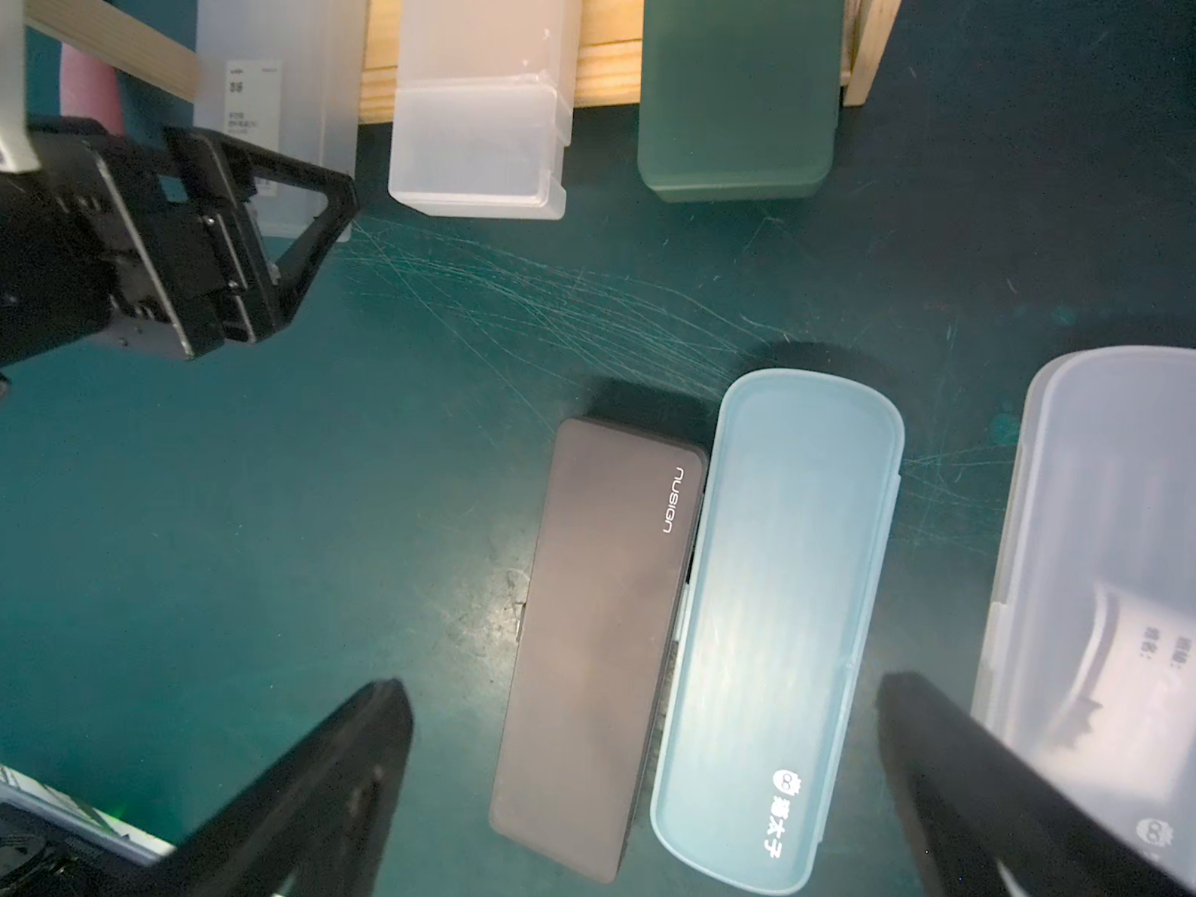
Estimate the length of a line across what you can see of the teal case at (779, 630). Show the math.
Physical size ≈ 7.7 cm
Edge pixels: (681, 611), (863, 648)
Apparent size = √((863 − 681)² + (648 − 611)²) = 186 px
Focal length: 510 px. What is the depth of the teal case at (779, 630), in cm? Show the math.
Depth = focal length × physical size / apparent size = 510 × 7.7 / 186 = 21.1 cm
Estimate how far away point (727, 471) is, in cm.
21.8
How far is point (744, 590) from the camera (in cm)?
22.0
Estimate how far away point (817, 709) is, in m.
0.215
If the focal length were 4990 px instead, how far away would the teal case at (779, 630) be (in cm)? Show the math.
Depth = focal length × physical size / apparent size = 4990 × 7.7 / 186 = 206.6 cm
